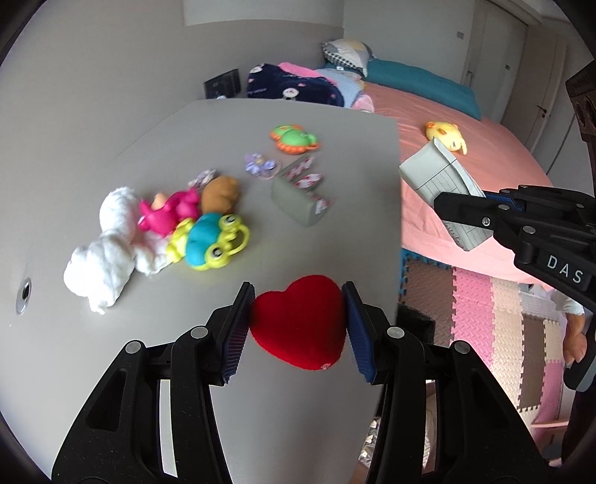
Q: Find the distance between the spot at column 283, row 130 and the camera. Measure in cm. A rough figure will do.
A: 29 centimetres from the camera.
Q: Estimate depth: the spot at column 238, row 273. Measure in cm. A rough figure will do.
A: That's 18 centimetres.
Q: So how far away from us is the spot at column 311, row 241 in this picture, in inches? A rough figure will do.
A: Somewhere near 8 inches.
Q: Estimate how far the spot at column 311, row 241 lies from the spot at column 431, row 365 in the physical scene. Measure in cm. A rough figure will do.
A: They're about 15 centimetres apart.
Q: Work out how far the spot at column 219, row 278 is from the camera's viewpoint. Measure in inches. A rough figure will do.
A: Roughly 7 inches from the viewpoint.
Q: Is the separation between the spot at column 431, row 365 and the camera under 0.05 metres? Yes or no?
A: No.
